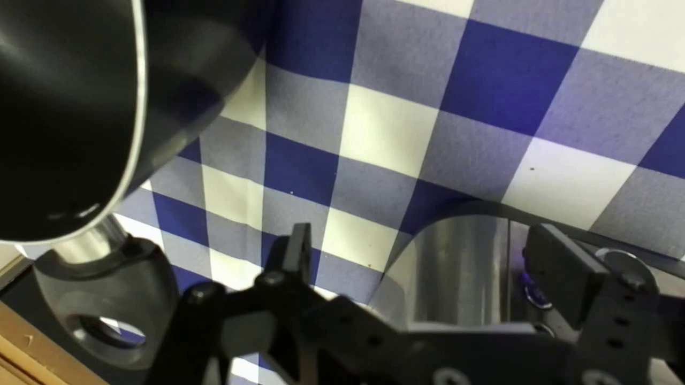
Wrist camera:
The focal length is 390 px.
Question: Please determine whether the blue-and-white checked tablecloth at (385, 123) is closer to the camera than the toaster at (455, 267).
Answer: No.

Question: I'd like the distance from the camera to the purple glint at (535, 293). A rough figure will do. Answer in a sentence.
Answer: That's 150 mm.

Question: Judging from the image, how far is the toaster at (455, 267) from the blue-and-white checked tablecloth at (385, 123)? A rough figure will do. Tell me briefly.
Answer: Somewhere around 74 mm.

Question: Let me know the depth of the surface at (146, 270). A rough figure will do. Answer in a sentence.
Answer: The camera is 154 mm from the surface at (146, 270).

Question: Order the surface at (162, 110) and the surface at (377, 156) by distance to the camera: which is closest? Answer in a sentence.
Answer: It looks like the surface at (162, 110) is nearer.

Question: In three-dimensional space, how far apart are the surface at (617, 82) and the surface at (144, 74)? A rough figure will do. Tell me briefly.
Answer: 160 mm

